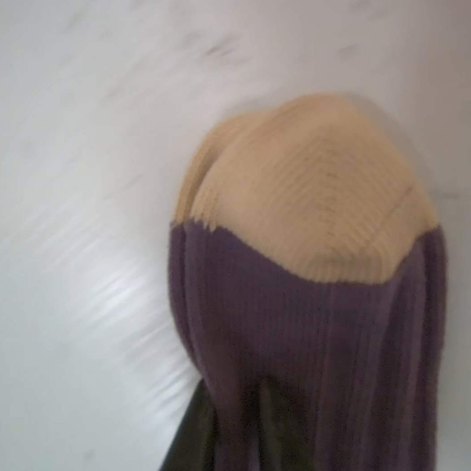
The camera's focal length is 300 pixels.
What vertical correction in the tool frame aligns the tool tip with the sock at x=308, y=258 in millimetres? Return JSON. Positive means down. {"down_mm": -38}
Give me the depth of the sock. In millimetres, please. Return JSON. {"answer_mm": 92}
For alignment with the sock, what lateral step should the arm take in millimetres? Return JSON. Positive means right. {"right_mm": 22}
